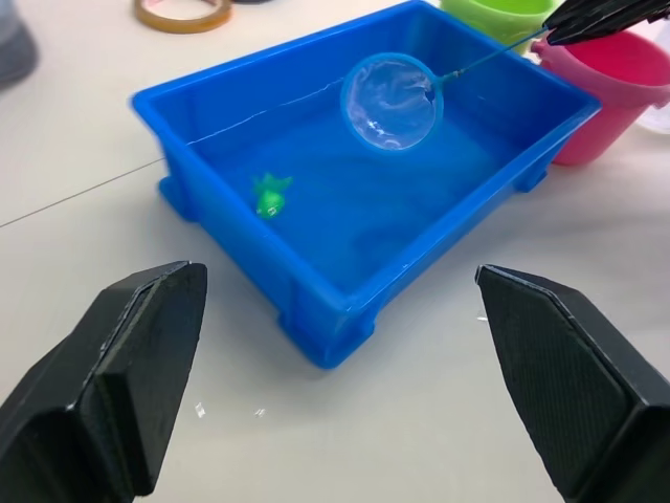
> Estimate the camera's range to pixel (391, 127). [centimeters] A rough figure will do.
28 cm.
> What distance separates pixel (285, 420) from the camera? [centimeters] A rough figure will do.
22 cm.
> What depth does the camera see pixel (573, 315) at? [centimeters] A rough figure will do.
7 cm.
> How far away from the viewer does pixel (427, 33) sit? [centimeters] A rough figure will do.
38 cm.
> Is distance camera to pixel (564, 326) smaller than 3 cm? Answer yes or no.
No.
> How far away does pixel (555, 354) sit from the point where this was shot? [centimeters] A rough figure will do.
7 cm.
